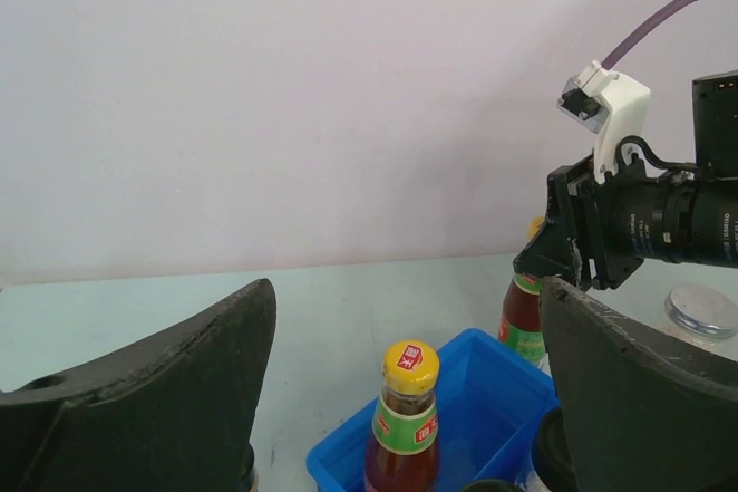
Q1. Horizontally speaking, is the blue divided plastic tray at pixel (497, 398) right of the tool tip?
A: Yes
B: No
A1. A

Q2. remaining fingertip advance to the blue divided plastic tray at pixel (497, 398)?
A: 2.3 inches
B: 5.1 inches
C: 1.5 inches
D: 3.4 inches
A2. D

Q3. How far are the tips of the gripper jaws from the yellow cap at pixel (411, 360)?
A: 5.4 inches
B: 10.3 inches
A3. A

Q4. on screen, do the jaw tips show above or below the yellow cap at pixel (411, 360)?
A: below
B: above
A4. B

